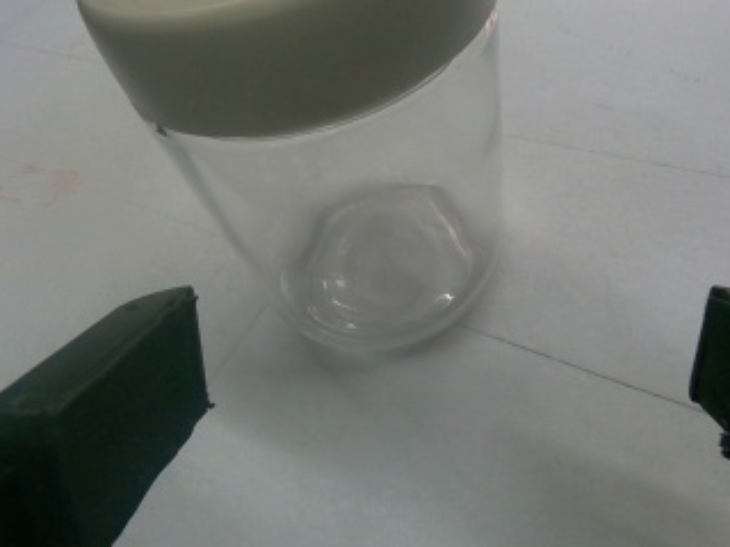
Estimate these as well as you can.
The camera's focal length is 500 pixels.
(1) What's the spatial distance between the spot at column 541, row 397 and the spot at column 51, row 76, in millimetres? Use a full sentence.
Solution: Going straight from the spot at column 541, row 397 to the spot at column 51, row 76 covers 375 millimetres.
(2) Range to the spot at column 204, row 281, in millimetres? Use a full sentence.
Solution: By my estimate, the spot at column 204, row 281 is 205 millimetres from the camera.
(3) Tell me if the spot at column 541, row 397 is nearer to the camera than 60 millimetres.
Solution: no
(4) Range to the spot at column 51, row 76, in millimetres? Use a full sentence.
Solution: Looking through the camera, the spot at column 51, row 76 is about 349 millimetres away.
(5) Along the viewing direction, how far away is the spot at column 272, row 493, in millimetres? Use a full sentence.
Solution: The range from the camera to the spot at column 272, row 493 is 148 millimetres.
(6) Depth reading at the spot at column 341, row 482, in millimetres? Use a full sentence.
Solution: Measured from the camera, the spot at column 341, row 482 is 145 millimetres away.
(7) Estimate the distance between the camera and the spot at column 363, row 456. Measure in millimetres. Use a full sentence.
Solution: The distance from the camera to the spot at column 363, row 456 comes out to 148 millimetres.
